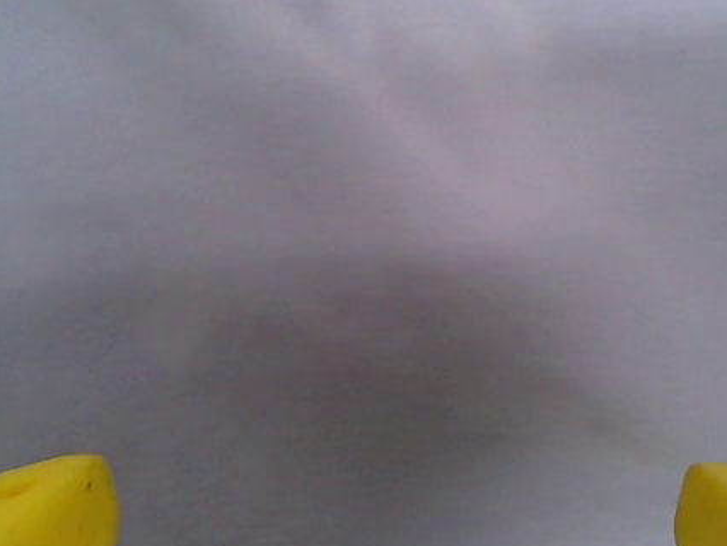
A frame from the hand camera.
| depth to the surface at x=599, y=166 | 18.2 centimeters |
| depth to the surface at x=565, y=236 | 17.7 centimeters |
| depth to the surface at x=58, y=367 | 15.1 centimeters |
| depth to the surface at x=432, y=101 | 17.8 centimeters |
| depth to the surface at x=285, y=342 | 16.0 centimeters |
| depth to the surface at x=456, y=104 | 17.8 centimeters |
